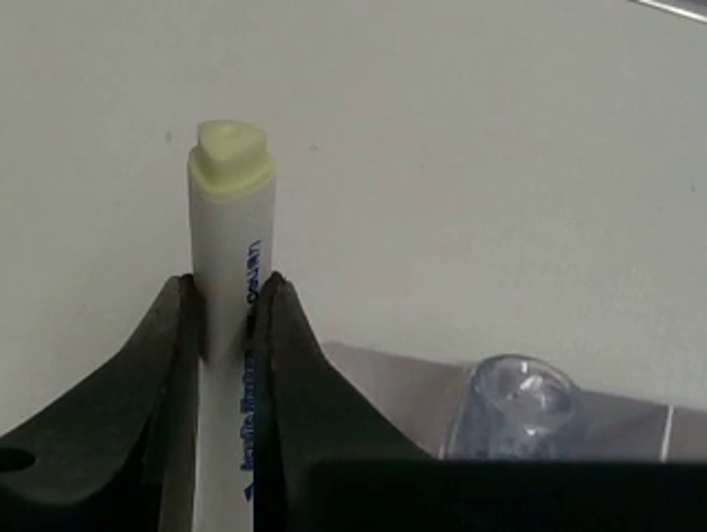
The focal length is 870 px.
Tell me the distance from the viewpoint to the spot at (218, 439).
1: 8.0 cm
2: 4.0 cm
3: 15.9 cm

3

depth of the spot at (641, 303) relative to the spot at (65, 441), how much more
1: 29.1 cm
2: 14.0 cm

1

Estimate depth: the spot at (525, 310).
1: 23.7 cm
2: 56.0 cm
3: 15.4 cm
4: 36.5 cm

4

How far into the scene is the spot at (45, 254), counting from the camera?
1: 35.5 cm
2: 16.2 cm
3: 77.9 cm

1

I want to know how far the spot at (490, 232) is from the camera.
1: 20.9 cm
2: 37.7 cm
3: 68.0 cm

2

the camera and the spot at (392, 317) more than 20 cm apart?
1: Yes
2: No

1

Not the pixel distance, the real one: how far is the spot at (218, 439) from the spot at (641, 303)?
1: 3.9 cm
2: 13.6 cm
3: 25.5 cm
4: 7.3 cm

3

